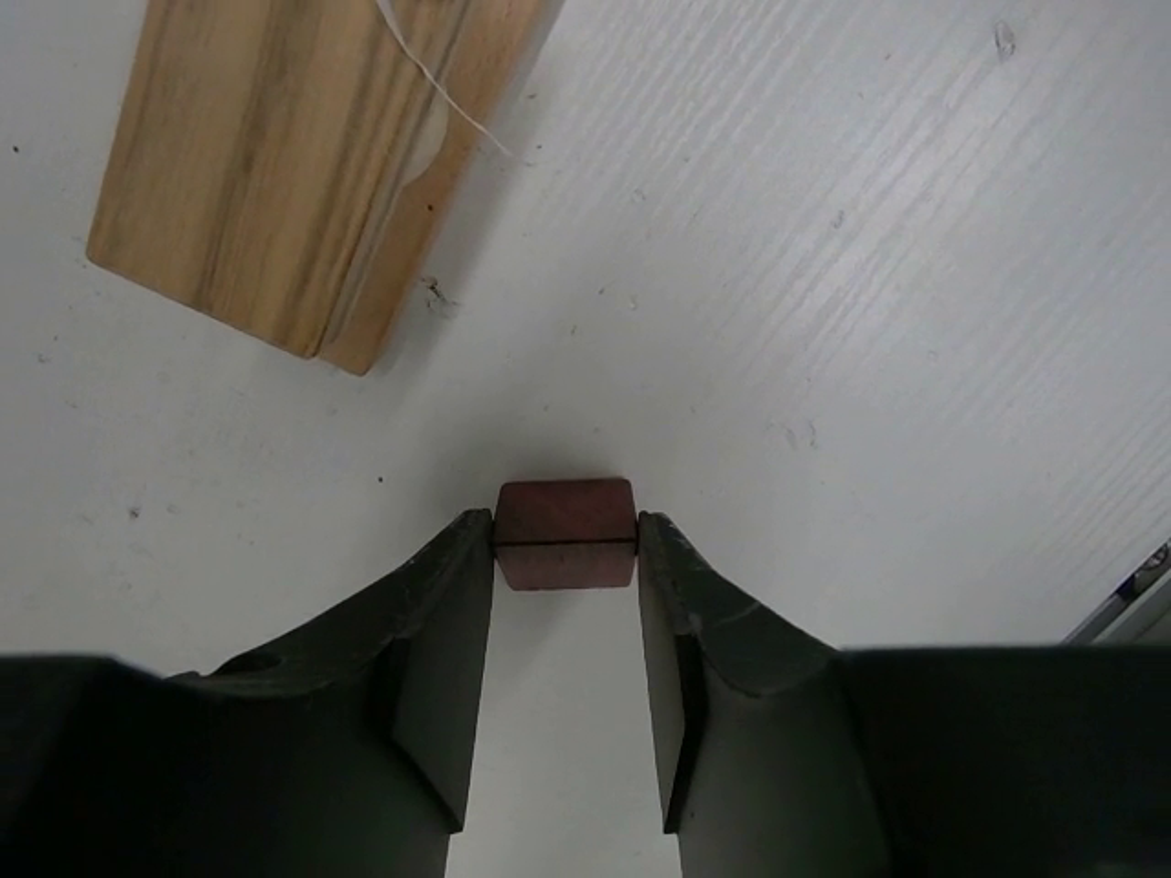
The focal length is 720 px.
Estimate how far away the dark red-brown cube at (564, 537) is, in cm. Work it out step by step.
True size ≈ 2.3 cm
Opposite edges: (562, 479), (566, 587)
Apparent size = √((566 - 562)² + (587 - 479)²) = 108 px
Depth = focal length × true size / apparent size = 720 × 2.3 / 108 = 15.3 cm
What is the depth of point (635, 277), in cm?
14.6
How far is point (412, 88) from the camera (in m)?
0.079
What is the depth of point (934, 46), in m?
0.132
